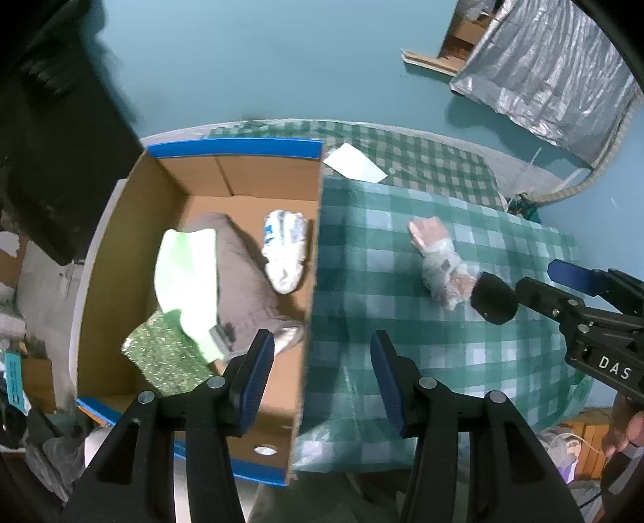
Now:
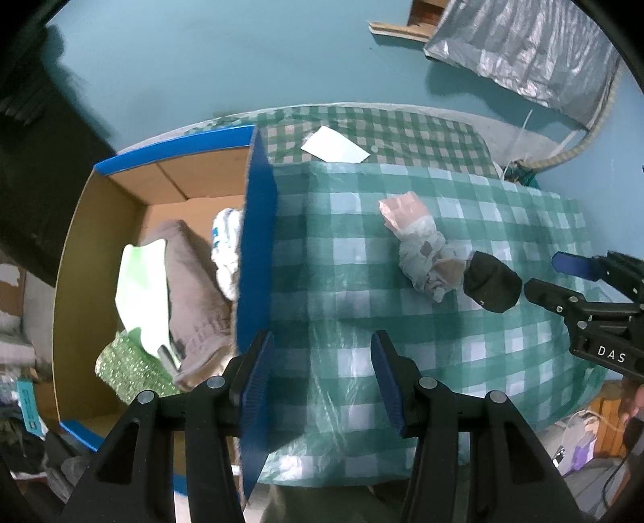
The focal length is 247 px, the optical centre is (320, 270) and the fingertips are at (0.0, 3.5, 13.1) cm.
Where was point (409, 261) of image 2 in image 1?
[430, 274]
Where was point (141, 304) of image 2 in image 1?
[185, 287]
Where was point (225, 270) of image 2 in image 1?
[277, 265]
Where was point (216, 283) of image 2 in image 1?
[266, 275]
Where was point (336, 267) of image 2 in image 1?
[368, 273]
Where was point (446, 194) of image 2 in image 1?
[461, 221]
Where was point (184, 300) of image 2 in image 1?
[239, 287]
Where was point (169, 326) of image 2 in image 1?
[217, 309]
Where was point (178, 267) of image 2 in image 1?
[232, 257]
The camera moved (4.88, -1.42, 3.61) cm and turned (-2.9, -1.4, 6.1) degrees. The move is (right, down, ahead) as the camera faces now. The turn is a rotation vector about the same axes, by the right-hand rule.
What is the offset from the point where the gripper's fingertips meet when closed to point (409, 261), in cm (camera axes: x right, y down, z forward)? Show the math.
Same point in image 1: (430, 274)
Lens distortion: too large to triangulate
Depth ≈ 23.1 cm
Right of the camera ≈ 8.7 cm
Down from the camera ≈ -0.9 cm
From the fingertips = (right, down, depth) − fingertips = (8.7, -0.9, 23.1) − (0.0, 3.5, 13.1) = (8.7, -4.4, 10.0) cm
Is that point where the fingertips would close? no
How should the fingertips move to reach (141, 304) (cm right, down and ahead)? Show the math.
Same point in image 1: (185, 287)
Lens distortion: too large to triangulate
Depth ≈ 21.0 cm
Right of the camera ≈ -19.0 cm
Down from the camera ≈ 3.6 cm
From the fingertips = (right, down, depth) − fingertips = (-19.0, 3.6, 21.0) − (0.0, 3.5, 13.1) = (-19.0, 0.1, 7.9) cm
Is that point where the fingertips would close? no
